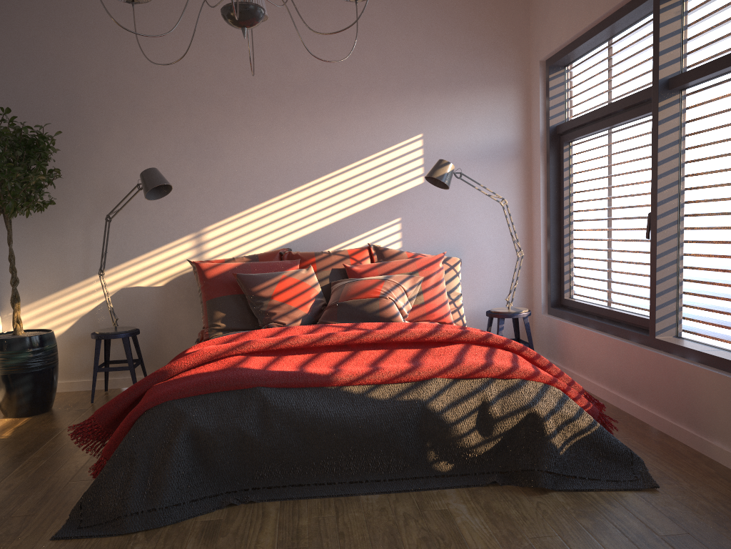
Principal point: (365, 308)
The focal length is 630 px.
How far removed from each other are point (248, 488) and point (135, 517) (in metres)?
0.48

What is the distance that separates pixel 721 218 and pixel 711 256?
203mm

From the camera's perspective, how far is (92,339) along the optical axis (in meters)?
4.87

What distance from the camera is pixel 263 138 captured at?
4.83 metres

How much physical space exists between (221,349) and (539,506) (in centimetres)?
156

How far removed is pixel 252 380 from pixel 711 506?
6.37 ft

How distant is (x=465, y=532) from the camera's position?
2361 mm

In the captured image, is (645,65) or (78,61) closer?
(645,65)

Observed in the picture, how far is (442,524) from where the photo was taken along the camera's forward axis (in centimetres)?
243

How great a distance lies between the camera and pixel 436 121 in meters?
4.95

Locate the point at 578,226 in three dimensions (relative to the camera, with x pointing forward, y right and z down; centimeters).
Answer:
(467, 158, -61)

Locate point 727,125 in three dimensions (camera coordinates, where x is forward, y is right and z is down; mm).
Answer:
(3008, 1724, -874)

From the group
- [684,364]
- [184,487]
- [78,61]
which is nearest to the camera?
[184,487]

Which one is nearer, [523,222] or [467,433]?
[467,433]

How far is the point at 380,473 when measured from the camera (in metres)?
2.79

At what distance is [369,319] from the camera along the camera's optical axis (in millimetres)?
3944

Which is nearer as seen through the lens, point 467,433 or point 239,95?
point 467,433

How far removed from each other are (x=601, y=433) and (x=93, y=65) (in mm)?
4259

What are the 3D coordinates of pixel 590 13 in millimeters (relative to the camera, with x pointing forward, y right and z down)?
(3946, 1401, -1841)

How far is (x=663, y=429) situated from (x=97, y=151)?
13.9 feet

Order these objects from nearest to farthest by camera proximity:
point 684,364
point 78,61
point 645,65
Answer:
point 684,364, point 645,65, point 78,61

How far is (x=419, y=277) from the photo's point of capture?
4.33 metres

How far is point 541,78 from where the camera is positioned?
15.8 feet
